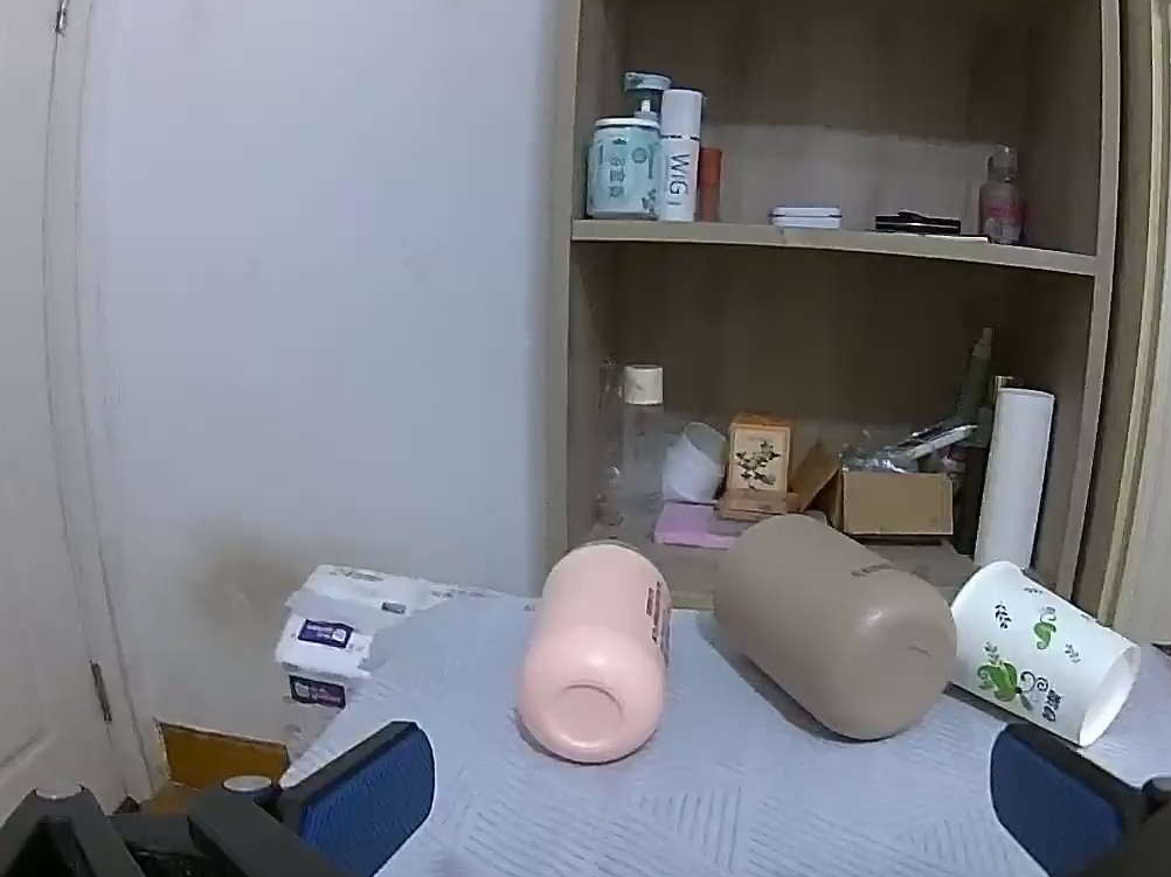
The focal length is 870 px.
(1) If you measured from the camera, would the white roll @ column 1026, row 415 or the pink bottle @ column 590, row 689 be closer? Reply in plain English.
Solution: The pink bottle is the nearer one.
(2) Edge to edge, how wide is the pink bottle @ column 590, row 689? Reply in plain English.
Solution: The pink bottle @ column 590, row 689: about 54 millimetres.
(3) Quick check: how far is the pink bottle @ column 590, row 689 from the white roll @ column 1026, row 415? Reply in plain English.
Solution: 597 millimetres
